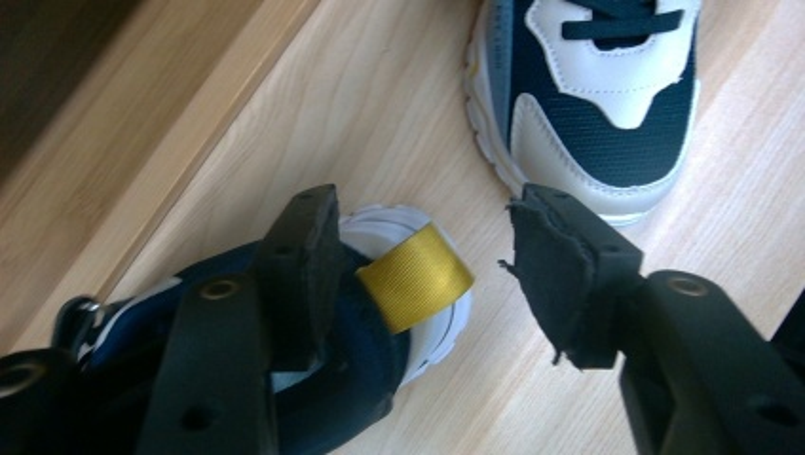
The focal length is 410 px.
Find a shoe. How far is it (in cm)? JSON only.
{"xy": [581, 84], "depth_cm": 15.1}
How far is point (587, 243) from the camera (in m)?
0.081
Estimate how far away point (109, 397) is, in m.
0.068
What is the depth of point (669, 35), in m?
0.148
